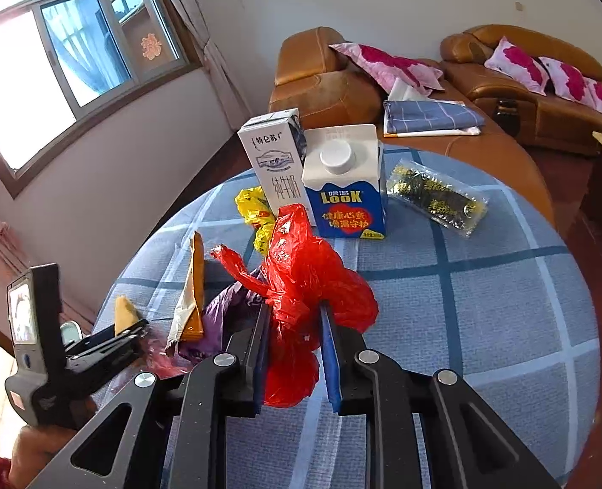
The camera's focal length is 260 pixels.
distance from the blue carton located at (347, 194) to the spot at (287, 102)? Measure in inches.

That's roughly 35.3 inches.

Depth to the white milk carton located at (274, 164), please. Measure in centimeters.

About 25.4 centimeters from the camera.

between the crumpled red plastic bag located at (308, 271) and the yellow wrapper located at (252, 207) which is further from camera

The more distant is the yellow wrapper.

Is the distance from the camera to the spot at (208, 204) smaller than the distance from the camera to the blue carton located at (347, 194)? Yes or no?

no

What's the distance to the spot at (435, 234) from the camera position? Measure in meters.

About 0.244 meters from the camera.

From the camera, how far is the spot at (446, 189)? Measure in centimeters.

Approximately 25.0 centimeters.

